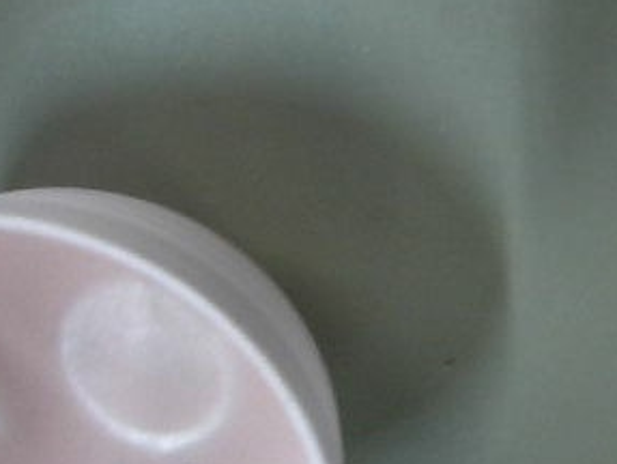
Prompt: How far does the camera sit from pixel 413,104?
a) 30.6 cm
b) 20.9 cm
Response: b

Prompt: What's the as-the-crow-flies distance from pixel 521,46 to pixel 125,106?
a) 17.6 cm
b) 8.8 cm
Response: b

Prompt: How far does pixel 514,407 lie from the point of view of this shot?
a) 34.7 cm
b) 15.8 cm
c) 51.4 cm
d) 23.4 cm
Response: d

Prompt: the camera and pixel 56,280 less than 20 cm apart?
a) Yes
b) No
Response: b

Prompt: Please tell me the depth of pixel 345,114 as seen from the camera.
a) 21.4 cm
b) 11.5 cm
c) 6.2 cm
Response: a

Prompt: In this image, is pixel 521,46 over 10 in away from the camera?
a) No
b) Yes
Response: a

